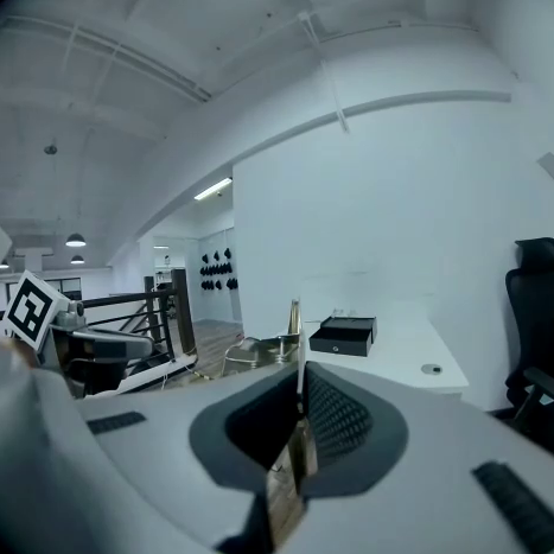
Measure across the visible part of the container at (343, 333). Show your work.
Real size ≈ 26.4 cm
Opposite edges: (312, 335), (374, 337)
Size in pixels = √((374 − 312)² + (337 − 335)²) = 62 px
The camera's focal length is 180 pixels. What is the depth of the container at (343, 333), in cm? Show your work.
Distance from the camera = focal length × real size ÷ size in pixels = 180 × 26.4 ÷ 62 = 76.6 cm
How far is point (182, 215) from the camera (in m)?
4.37
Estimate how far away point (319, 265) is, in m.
1.16
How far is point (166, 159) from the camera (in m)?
2.12
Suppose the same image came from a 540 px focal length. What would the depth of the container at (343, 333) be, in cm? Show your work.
Distance from the camera = focal length × real size ÷ size in pixels = 540 × 26.4 ÷ 62 = 229.9 cm
